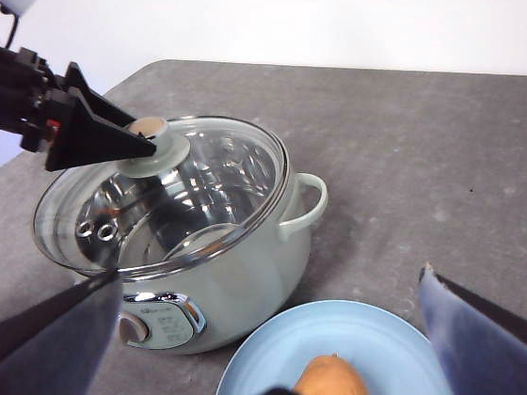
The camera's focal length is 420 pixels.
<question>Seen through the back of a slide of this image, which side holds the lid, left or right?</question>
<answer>right</answer>
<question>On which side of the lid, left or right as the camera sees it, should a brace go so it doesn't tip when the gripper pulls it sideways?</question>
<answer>right</answer>
